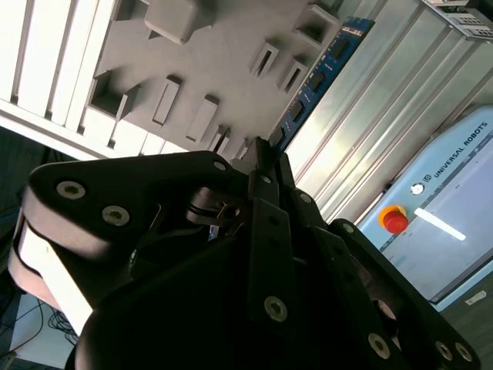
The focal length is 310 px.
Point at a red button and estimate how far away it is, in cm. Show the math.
Position in the image: (396, 223)
Endpoints: (386, 214), (403, 230)
Span in pixels = sqrt((403 - 386)^2 + (230 - 214)^2) = 23 px
Actual span: about 3.0 cm
Distance = focal length * actual span / span in pixels = 310 * 3.0 / 23 = 40.4 cm
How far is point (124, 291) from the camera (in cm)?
6.2
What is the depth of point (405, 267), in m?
0.46
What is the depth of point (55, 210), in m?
0.07
